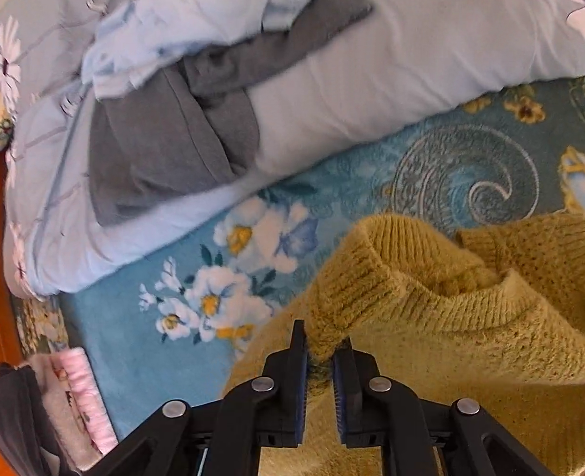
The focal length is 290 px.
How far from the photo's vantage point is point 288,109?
0.21 m

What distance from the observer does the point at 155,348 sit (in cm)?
31.0

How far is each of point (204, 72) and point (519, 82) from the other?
281 millimetres

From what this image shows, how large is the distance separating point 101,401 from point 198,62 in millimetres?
501

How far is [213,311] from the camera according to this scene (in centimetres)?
28.0

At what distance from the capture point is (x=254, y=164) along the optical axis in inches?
8.57

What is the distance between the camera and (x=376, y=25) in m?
0.19

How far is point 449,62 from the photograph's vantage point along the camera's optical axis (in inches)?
6.81

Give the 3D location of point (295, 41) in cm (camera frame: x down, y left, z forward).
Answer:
(-16.4, 0.0, 20.0)

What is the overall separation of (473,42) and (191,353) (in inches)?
16.23

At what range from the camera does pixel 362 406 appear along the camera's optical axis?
68 millimetres

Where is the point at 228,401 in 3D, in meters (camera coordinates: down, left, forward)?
(0.044, 0.018, 0.068)

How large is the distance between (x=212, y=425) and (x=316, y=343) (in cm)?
4.9

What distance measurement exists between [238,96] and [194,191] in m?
0.09

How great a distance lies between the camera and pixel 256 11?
0.617 feet

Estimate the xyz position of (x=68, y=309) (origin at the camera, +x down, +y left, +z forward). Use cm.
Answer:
(12.2, 40.1, 38.6)

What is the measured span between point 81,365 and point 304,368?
476 millimetres

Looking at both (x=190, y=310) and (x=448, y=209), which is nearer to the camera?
(x=448, y=209)

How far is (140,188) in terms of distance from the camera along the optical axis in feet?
0.80
